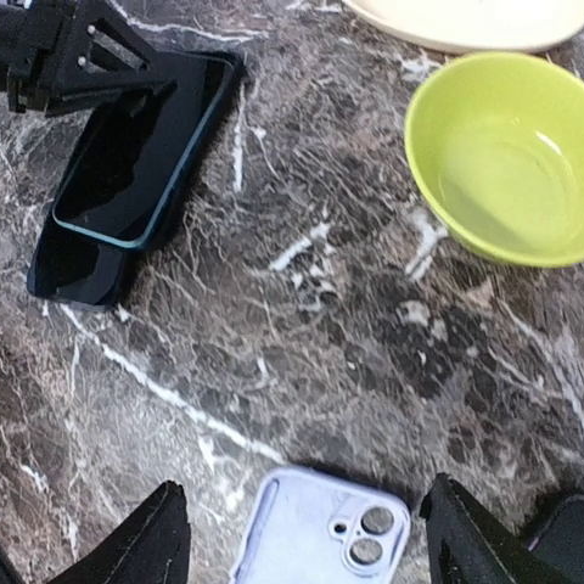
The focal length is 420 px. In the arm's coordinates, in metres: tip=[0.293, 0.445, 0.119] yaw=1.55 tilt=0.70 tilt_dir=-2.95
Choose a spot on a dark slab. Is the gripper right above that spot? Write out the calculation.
Dark slab: pixel (76, 274)
Spot straight below the gripper: (347, 449)
Offset right in the image: about -0.159 m
Offset up in the image: about 0.095 m
Image right, in the arm's axes = (cos(yaw), sin(yaw)) = (cos(1.55), sin(1.55)) = (0.021, 1.000)
Image up, in the arm's axes = (-sin(yaw), cos(yaw)) = (-1.000, 0.021)
Move = offset right * image right + offset up * image up = -0.159 * (0.021, 1.000) + 0.095 * (-1.000, 0.021) = (-0.098, -0.157) m
Target = tip + move = (0.293, 0.445) + (-0.098, -0.157) = (0.195, 0.288) m
Length of the move = sqrt((-0.098)^2 + (-0.157)^2) = 0.185 m
Lined up (within 0.02 m)? 0.185 >= 0.02, so no
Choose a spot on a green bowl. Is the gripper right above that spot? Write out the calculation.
Green bowl: pixel (522, 158)
Spot straight below the gripper: (347, 449)
Offset right in the image: about 0.101 m
Offset up in the image: about 0.145 m
Image right, in the arm's axes = (cos(yaw), sin(yaw)) = (cos(1.55), sin(1.55)) = (0.021, 1.000)
Image up, in the arm's axes = (-sin(yaw), cos(yaw)) = (-1.000, 0.021)
Move = offset right * image right + offset up * image up = 0.101 * (0.021, 1.000) + 0.145 * (-1.000, 0.021) = (-0.143, 0.104) m
Target = tip + move = (0.293, 0.445) + (-0.143, 0.104) = (0.150, 0.549) m
Length of the move = sqrt((-0.143)^2 + 0.104^2) = 0.177 m
Lined up (within 0.02 m)? 0.177 >= 0.02, so no
